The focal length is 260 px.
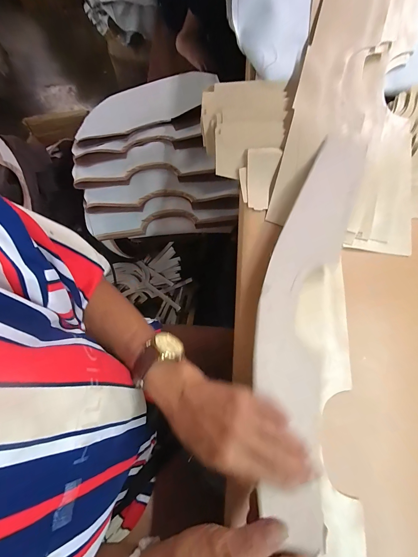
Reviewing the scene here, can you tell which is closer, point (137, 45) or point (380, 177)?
point (380, 177)

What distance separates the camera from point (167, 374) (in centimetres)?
25.1

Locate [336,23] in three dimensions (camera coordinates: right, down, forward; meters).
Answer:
(0.176, -0.352, 0.359)

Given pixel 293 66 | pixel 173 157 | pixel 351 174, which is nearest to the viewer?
pixel 351 174

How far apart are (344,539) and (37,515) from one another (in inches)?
11.23

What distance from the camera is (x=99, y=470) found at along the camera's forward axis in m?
0.203

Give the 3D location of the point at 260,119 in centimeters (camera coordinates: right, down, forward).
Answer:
(7.3, -22.5, 36.8)

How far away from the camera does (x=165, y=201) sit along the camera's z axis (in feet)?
2.244

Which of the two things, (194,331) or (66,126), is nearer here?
(194,331)

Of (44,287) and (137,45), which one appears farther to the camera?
(137,45)

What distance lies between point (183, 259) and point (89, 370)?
2.073 ft

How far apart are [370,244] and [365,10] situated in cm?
32.1

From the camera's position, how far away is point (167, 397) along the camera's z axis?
0.242m

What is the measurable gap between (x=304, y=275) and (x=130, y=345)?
0.713 feet

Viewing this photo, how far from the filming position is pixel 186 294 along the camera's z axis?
0.828 m

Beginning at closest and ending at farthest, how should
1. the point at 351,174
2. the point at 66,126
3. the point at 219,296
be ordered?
1. the point at 351,174
2. the point at 219,296
3. the point at 66,126

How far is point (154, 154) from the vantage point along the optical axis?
0.698m

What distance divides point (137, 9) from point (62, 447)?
1705 mm

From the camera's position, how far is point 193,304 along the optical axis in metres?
0.827

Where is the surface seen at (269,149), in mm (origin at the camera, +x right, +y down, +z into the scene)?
(86, -182, 366)

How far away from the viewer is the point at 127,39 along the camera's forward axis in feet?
4.264

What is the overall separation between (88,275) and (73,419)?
5.68 inches

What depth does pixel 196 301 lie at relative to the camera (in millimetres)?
827
